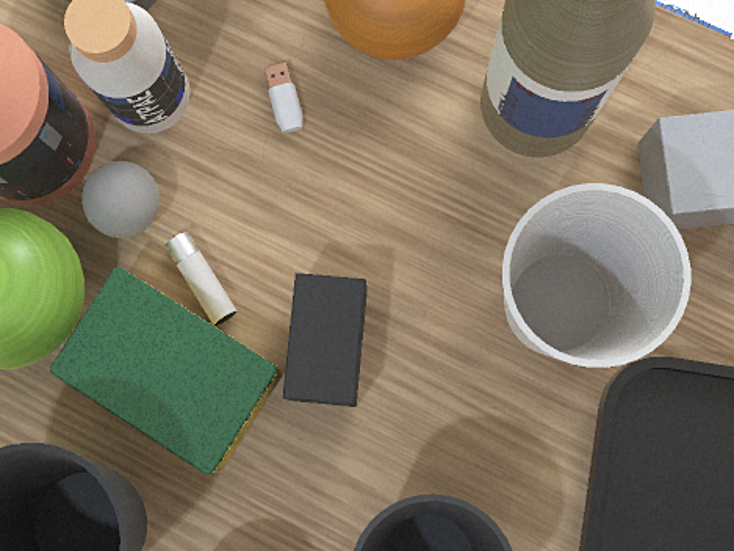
- Let me know the depth of the ball seen at <121, 199>. A rough figure will do.
- That's 22 inches.
- Give me the depth of the box seen at <326, 340>. A rough figure will do.
- It's about 21 inches away.
- What's the length of the vector from the ball seen at <121, 199> to the point at <22, 152>? A rough figure will do.
- Just about 2 inches.
